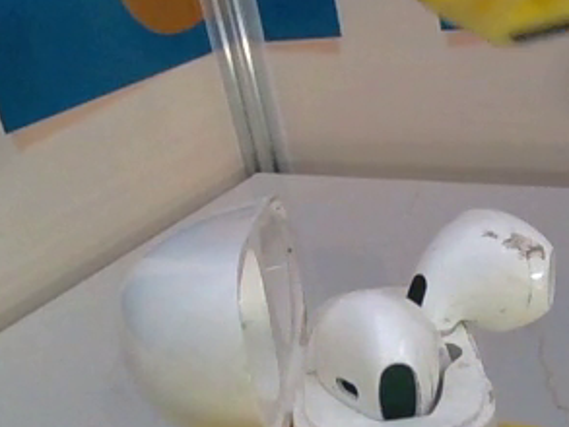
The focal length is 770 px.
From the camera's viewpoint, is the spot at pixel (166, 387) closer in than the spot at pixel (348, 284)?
yes

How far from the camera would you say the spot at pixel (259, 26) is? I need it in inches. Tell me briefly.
Maybe 31.9 in.

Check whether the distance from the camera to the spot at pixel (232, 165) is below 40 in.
yes

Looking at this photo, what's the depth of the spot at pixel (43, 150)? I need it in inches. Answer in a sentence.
Its depth is about 26.2 in.

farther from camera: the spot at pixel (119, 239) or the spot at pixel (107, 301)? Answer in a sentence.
It would be the spot at pixel (119, 239).

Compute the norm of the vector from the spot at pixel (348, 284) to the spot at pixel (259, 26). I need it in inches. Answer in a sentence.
I get 14.5 in.

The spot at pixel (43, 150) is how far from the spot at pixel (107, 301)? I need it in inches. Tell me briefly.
About 5.7 in.

